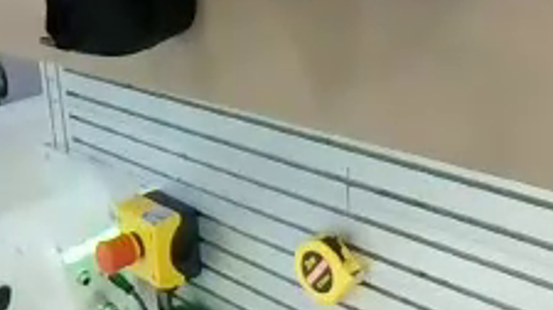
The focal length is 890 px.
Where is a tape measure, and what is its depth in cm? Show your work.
Pixel: (330, 269)
Edges: (302, 243), (350, 292)
Span in the image = sqrt((350 - 302)^2 + (292 - 243)^2) = 69 px
Actual span: about 6.1 cm
Depth = focal length * actual span / span in the image = 890 * 6.1 / 69 = 78.7 cm
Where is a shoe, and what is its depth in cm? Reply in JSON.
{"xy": [116, 3], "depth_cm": 56.7}
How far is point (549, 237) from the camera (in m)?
0.579
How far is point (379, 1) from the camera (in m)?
0.472
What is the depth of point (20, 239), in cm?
98.5
